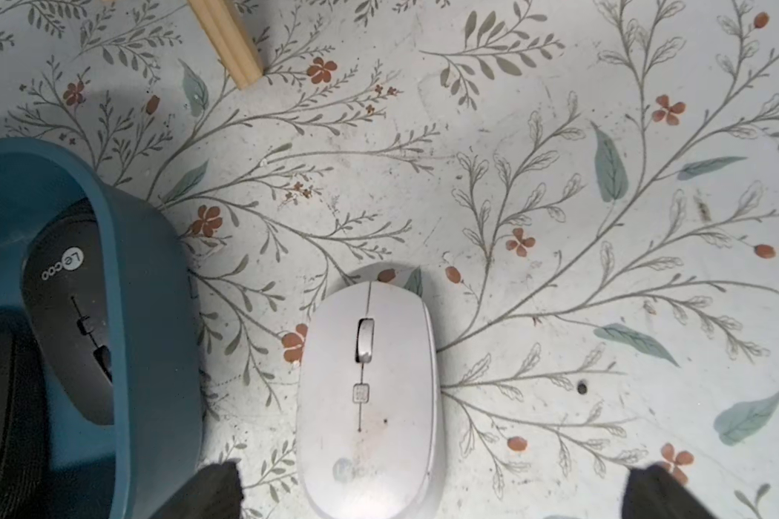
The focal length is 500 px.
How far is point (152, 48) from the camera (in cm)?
26.9
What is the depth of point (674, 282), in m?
0.214
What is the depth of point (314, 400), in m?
0.200
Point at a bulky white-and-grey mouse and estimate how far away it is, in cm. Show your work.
Pixel: (372, 414)
Endpoints: (297, 416), (441, 416)
Apparent size = 441 − 297 = 144 px
Actual size ≈ 5.7 cm
Distance = focal length × actual size ÷ apparent size = 500 × 5.7 ÷ 144 = 19.8 cm
